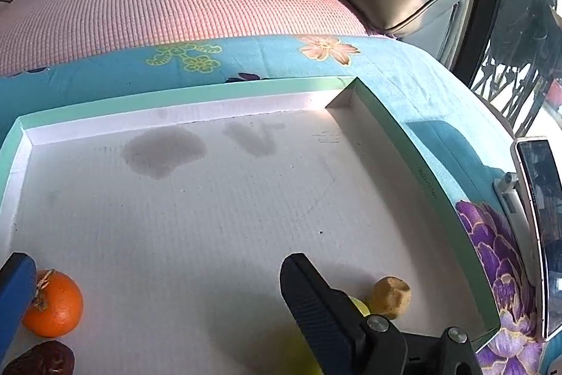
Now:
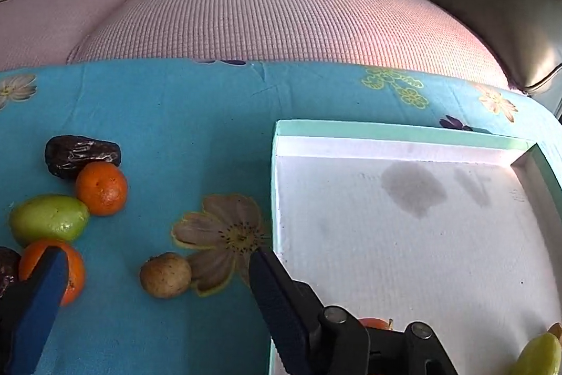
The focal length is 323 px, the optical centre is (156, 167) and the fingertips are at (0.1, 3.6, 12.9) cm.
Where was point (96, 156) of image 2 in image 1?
out of view
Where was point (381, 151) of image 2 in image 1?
[129, 123]
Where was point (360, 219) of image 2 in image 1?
[88, 188]
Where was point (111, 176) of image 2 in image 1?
out of view
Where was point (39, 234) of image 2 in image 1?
out of view
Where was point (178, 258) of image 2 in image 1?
out of view
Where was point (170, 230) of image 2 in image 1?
out of view
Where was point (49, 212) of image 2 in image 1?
out of view
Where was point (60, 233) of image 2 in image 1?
out of view
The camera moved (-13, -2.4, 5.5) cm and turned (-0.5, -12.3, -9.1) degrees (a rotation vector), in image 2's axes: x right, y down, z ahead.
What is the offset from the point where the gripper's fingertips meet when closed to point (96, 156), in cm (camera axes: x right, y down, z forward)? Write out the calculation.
In image 1: out of view, so can't triangulate
Depth by eye ≈ 22.5 cm
Right of the camera = (x - centre x) · depth / focal length = (96 - 156) · 22.5 / 323 = -4.2 cm
Down from the camera = (y - centre y) · depth / focal length = (156 - 167) · 22.5 / 323 = -0.8 cm
From the fingertips = (right, down, depth) - fingertips = (-4.2, -0.8, 22.5) - (0.1, 3.6, 12.9) = (-4.3, -4.4, 9.6) cm
Between the fingers? no
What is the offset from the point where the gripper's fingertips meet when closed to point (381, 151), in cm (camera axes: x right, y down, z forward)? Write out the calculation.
In image 1: (129, 123)
Lens distortion: too large to triangulate
Depth by eye ≈ 19.7 cm
Right of the camera ≈ 16.7 cm
Down from the camera ≈ -1.2 cm
From the fingertips = (right, down, depth) - fingertips = (16.7, -1.2, 19.7) - (0.1, 3.6, 12.9) = (16.6, -4.8, 6.8) cm
Between the fingers? no
